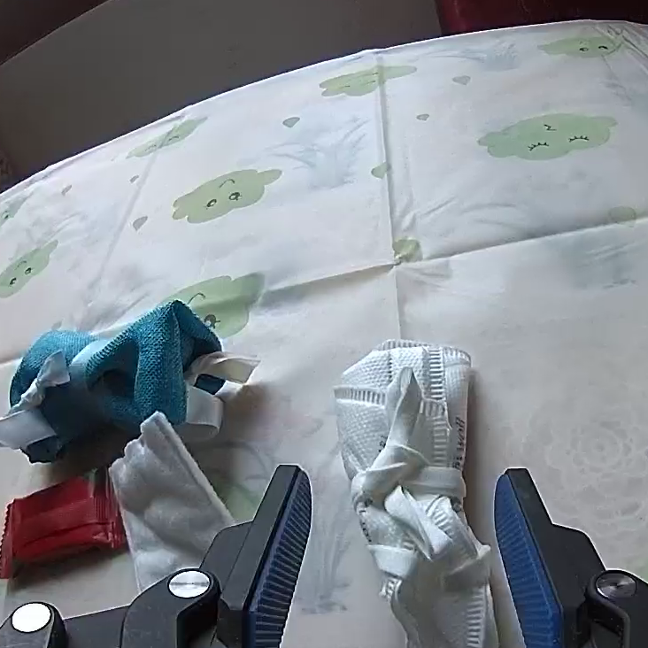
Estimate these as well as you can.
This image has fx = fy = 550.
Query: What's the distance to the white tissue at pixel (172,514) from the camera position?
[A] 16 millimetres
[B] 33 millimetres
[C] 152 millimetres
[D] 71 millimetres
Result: C
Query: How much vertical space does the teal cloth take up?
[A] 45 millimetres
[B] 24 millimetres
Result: A
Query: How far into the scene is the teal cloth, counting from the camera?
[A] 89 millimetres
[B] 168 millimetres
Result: B
